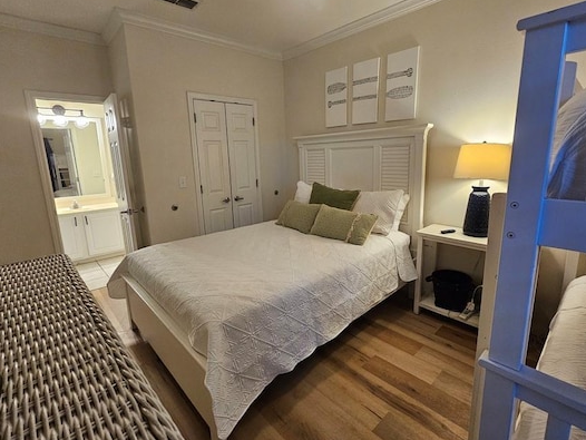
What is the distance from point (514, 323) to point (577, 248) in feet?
0.71

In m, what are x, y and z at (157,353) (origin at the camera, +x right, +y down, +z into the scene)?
(-0.91, 0.89, 1.99)

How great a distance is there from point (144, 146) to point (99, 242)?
2201mm

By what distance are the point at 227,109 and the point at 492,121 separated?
2656mm

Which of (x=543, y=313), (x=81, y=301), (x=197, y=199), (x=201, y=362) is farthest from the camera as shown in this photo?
(x=197, y=199)

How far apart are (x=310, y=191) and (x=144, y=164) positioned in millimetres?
1716

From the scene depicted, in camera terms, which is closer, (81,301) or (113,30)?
(81,301)

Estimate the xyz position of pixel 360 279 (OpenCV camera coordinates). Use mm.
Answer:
(486, 419, 2076)

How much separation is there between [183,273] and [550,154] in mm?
1829

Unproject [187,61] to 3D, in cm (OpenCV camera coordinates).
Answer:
(-109, -165, 298)

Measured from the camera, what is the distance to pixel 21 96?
2679mm

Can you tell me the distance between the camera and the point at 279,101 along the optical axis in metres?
3.82

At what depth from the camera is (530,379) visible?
68 centimetres

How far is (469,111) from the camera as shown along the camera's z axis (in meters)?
2.30

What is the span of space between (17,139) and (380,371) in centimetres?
367

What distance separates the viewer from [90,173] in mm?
4516

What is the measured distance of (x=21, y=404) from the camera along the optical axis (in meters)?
0.48

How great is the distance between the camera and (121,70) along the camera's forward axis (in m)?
2.81

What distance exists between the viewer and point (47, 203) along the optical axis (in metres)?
2.92

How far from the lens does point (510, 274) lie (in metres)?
0.67

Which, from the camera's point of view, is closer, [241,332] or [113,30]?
[241,332]

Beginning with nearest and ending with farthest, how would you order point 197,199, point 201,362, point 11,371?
point 11,371
point 201,362
point 197,199
